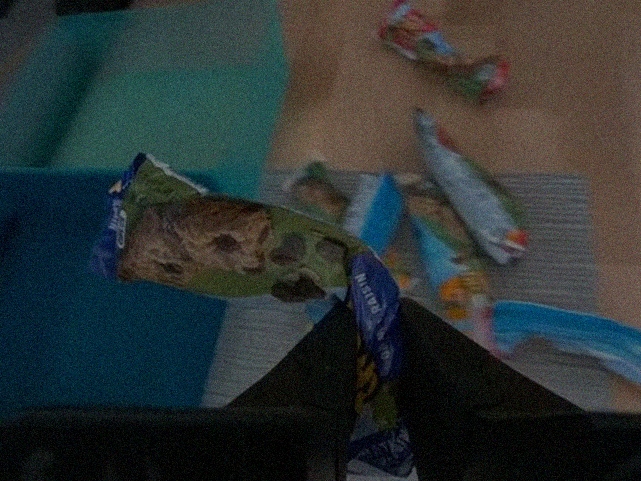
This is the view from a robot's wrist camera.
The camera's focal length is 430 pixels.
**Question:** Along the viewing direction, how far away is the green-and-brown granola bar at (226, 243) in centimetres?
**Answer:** 11.0

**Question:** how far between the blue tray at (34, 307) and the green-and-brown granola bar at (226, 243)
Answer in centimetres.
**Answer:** 34.3

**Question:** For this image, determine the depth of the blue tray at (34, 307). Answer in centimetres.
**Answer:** 36.5

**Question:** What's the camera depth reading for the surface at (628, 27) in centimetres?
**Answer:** 36.1

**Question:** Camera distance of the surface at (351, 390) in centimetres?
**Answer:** 7.8

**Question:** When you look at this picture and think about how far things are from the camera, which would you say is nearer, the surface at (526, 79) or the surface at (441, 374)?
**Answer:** surface at (441, 374)

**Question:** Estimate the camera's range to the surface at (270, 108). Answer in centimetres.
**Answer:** 38.1

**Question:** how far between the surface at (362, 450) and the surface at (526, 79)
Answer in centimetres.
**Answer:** 36.4

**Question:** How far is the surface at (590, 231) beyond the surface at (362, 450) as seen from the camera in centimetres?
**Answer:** 20.6

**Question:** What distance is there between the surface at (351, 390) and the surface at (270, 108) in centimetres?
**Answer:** 33.9

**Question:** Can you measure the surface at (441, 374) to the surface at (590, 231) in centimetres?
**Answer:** 28.4

